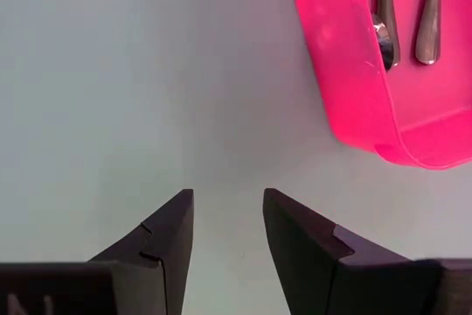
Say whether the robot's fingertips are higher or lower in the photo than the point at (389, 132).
lower
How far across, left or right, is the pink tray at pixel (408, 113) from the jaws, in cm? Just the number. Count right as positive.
+12.7
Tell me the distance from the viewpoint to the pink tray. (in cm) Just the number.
19.5
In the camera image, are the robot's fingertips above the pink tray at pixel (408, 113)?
no
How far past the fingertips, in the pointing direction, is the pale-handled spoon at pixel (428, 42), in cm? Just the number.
10.9
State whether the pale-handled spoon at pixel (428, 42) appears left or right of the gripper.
right
